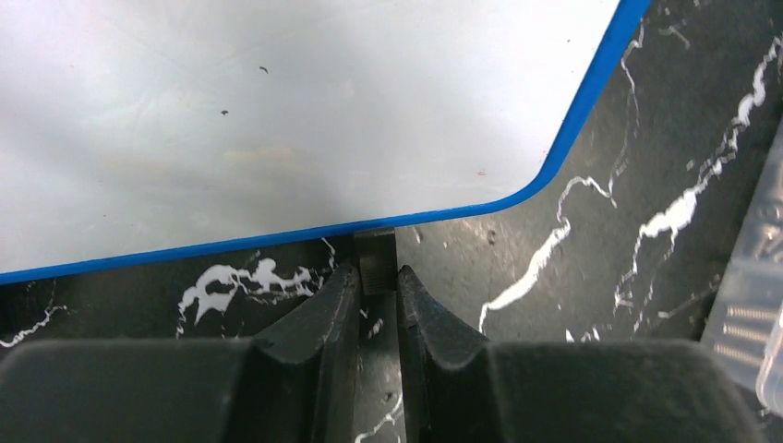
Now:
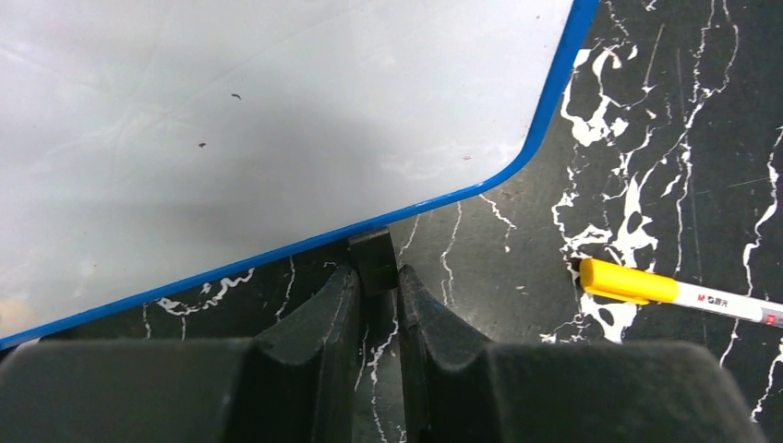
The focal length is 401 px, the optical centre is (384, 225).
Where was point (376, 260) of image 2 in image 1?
moved
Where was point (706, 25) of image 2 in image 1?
out of view
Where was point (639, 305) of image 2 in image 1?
out of view
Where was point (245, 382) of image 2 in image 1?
on the gripper
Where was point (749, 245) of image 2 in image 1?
out of view
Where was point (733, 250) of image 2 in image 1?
out of view
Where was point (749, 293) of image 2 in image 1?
out of view
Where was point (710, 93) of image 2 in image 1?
out of view
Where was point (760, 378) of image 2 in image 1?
out of view
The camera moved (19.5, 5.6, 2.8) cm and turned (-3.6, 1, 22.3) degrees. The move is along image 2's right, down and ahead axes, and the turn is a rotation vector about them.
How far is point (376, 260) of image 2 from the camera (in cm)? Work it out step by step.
Same point in image 1: it moved, so can't triangulate
Depth by eye: about 14.7 cm
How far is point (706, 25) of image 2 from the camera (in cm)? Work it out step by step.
Same point in image 1: out of view, so can't triangulate
Depth by eye: about 16.6 cm
